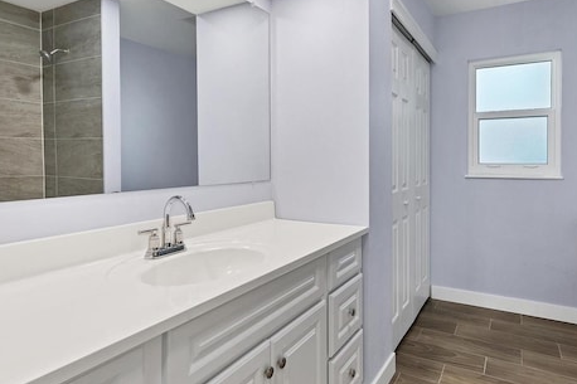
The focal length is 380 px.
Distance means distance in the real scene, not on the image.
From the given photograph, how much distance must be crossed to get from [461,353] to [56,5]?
2638 mm

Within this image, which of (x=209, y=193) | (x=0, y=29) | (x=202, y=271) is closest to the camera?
(x=0, y=29)

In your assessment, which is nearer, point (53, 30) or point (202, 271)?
point (53, 30)

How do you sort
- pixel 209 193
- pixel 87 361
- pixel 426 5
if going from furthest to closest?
pixel 426 5 → pixel 209 193 → pixel 87 361

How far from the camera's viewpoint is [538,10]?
268 cm

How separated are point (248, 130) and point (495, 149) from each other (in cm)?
213

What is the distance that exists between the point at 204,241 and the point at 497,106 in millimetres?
2593

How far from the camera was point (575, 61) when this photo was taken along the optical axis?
101 inches

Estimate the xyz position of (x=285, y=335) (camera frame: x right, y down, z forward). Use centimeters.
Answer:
(-1, 45, 122)

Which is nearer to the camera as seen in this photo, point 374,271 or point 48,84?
point 48,84

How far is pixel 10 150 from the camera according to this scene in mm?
1132

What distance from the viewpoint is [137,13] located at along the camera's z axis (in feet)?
4.86

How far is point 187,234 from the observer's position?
5.24ft

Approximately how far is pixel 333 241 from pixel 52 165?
3.22 ft

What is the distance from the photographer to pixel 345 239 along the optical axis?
60.8 inches

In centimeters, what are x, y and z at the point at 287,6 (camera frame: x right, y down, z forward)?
(0, -98, 197)

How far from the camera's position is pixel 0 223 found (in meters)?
1.11

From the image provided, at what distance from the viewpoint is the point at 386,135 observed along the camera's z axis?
78.0 inches

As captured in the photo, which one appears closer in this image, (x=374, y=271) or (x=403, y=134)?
(x=374, y=271)

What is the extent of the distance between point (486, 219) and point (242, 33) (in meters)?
2.37

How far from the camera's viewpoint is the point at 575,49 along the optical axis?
8.44ft

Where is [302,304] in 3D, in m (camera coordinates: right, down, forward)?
(0.05, 0.38, 1.31)

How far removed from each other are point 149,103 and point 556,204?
112 inches
